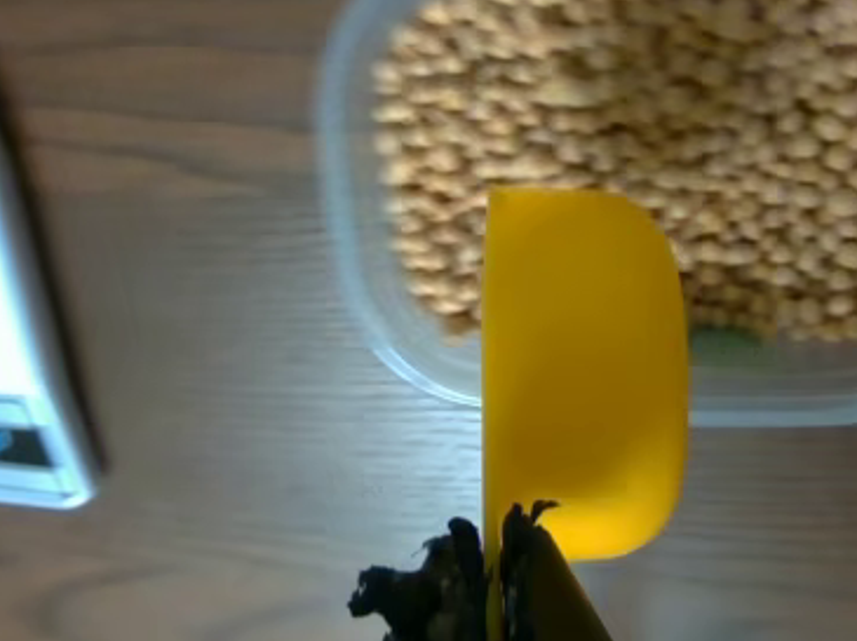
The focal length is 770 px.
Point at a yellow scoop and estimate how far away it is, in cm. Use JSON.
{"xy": [583, 306], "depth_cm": 11.6}
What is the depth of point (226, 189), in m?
0.272
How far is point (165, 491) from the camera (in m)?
0.338
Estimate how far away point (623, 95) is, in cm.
18.8
